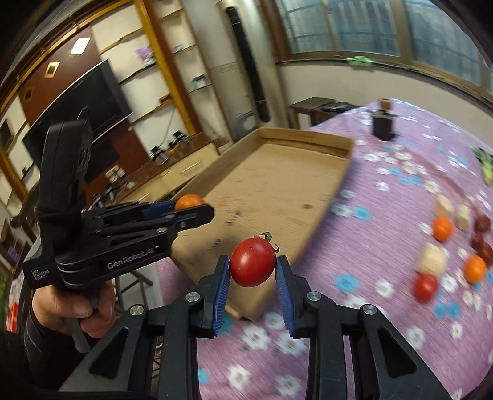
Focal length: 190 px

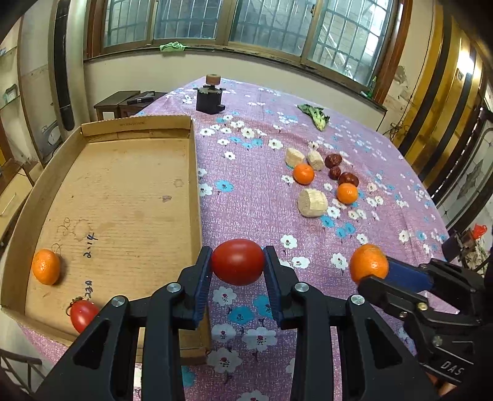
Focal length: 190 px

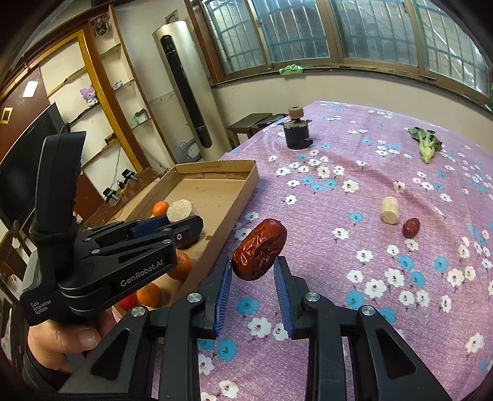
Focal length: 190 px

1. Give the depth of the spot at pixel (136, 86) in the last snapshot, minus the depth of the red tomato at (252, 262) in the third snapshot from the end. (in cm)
120.0
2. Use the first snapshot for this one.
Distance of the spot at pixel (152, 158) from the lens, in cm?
169.5
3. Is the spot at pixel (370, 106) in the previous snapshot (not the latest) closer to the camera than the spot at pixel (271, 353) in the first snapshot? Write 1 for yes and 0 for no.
0
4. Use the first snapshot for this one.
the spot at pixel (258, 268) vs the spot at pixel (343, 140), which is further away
spot at pixel (343, 140)
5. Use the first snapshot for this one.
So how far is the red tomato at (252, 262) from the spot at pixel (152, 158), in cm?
196.2
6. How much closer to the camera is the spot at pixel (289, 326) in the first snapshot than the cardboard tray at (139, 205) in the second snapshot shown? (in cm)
11.8
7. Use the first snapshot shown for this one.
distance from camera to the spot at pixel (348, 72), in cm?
104.3
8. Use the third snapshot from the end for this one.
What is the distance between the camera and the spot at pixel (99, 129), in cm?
124.1
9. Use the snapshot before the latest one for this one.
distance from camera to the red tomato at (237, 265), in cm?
10.2
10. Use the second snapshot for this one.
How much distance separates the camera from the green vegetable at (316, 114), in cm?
52.6
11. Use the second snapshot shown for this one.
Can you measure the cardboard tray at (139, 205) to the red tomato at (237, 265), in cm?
14.0
